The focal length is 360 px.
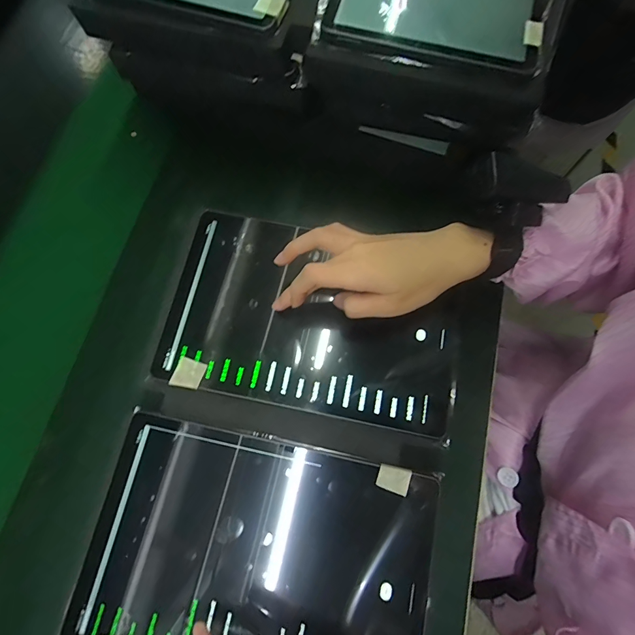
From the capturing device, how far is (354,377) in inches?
12.30

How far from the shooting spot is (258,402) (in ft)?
1.008

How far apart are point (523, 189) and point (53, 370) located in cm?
55.9

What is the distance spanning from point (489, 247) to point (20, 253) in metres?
0.536

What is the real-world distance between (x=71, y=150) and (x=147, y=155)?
0.095 metres

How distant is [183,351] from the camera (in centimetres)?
31.9

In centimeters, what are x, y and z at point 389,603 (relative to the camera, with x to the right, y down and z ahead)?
(5.2, 20.9, 26.5)

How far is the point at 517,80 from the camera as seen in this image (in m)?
0.278

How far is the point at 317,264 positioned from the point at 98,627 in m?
0.307

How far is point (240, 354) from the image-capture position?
0.318m

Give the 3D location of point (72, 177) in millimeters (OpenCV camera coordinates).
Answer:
(-314, -180, 467)

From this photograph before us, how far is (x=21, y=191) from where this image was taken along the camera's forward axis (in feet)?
1.485

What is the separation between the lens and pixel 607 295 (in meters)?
0.334

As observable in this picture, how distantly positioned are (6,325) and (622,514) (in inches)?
24.72

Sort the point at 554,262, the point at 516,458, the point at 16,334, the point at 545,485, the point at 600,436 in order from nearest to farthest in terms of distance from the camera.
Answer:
the point at 600,436 < the point at 554,262 < the point at 545,485 < the point at 516,458 < the point at 16,334

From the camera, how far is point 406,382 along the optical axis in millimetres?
311

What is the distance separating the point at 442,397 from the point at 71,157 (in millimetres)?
520

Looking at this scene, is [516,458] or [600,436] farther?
[516,458]

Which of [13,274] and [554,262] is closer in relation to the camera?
[554,262]

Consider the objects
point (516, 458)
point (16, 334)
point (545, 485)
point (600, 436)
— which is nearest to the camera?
point (600, 436)

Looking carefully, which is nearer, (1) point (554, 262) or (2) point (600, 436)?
(2) point (600, 436)

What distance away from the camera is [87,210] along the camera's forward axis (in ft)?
1.581

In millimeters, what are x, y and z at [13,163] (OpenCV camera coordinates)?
(-370, -187, 443)
